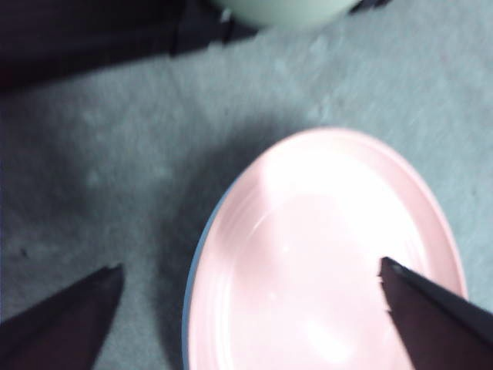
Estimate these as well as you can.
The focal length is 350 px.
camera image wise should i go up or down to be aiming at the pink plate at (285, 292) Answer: down
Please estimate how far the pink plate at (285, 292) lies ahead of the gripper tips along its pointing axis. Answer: 6.0 centimeters
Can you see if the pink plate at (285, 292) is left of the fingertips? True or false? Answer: false
